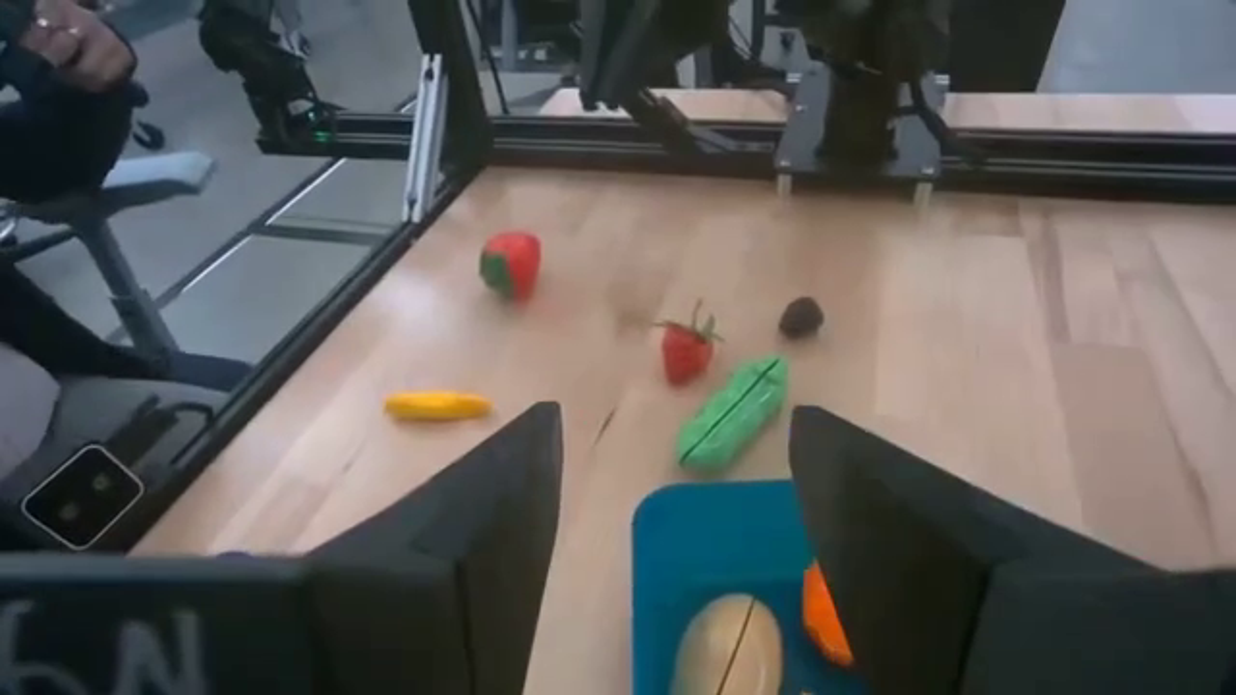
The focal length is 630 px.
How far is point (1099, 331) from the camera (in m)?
0.377
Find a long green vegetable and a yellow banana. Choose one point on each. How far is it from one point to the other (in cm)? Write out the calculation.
Long green vegetable: at (740, 408), depth ≈ 33.1 cm
Yellow banana: at (418, 404), depth ≈ 38.3 cm
Offset in the image plane ≈ 18.5 cm
Depth offset = 38.3 - 33.1 = 5.2 cm
Distance = sqrt(offset in the image plane^2 + depth offset^2) = sqrt(18.5^2 + 5.2^2) = 19.2 cm
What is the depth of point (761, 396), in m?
0.340
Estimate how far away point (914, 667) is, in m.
0.072
